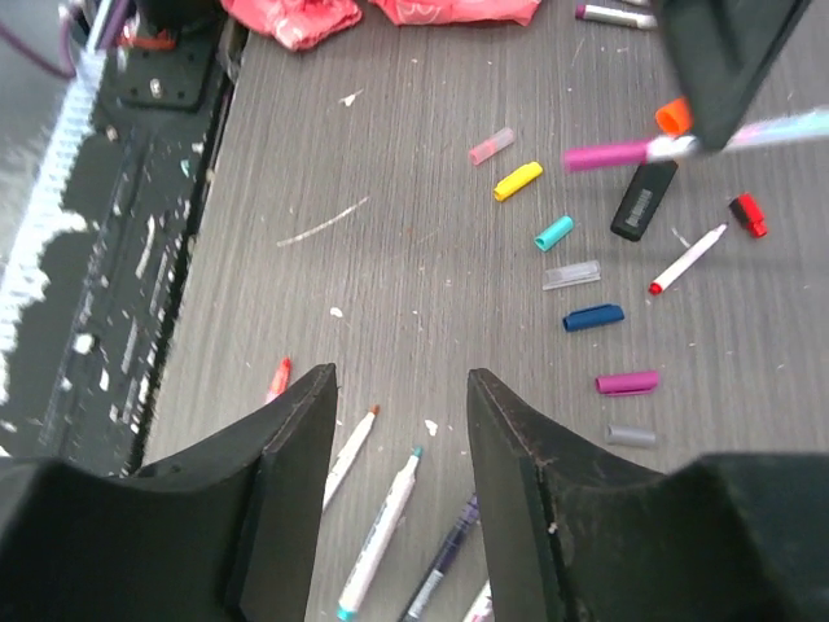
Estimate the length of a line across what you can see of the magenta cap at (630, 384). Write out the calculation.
Physical size ≈ 4.3 cm
Edge pixels: (596, 388), (658, 381)
Size in the image = √((658 − 596)² + (388 − 381)²) = 62 px
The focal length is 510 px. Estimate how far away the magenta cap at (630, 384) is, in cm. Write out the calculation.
Distance from the camera = focal length × physical size ÷ size in the image = 510 × 4.3 ÷ 62 = 35.4 cm
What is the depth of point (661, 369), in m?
0.36
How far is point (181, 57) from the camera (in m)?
0.43
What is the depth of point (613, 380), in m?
0.35
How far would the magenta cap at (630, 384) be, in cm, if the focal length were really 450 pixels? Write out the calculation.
Distance from the camera = focal length × physical size ÷ size in the image = 450 × 4.3 ÷ 62 = 31.2 cm
